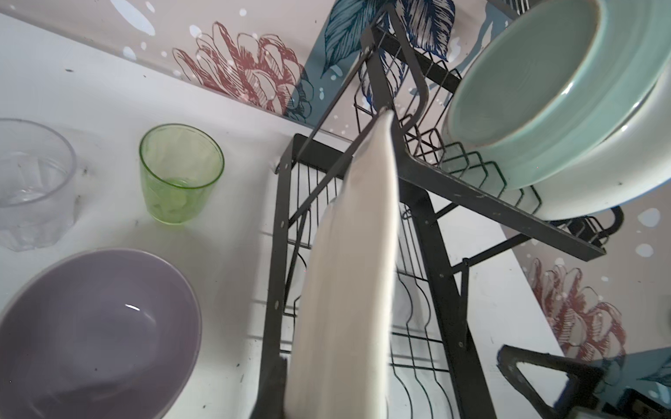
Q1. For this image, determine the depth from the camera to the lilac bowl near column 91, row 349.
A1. I'd say 21.2 centimetres.

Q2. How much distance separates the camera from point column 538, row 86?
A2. I'd estimate 24.9 centimetres.

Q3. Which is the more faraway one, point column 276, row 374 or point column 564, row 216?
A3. Point column 564, row 216 is further.

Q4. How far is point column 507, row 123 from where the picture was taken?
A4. The depth is 26.2 centimetres.

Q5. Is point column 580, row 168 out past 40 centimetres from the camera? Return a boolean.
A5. false

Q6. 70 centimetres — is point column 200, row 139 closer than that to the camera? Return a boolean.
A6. true

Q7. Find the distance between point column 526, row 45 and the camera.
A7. It's about 27.7 centimetres away.

